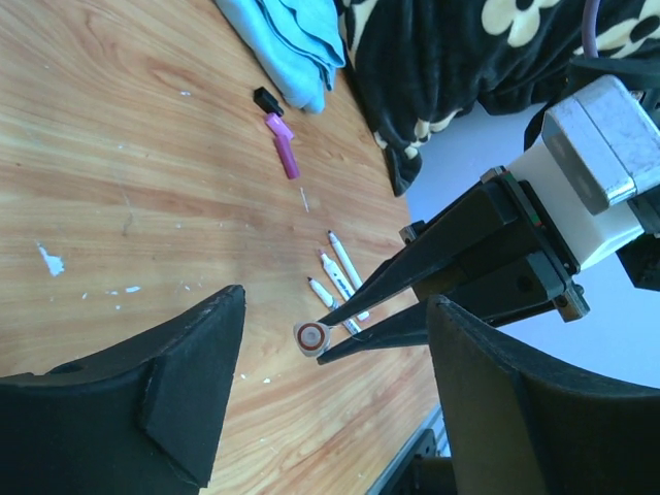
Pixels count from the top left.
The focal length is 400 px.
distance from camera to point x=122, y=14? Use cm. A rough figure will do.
25 cm, roughly.
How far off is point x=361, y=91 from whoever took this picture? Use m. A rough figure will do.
0.60 m, roughly.
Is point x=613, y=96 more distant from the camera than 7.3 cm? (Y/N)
Y
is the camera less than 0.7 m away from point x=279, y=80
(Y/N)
Y
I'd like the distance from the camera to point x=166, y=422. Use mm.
80 mm.
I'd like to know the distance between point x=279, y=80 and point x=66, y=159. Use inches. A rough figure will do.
I'd say 9 in.
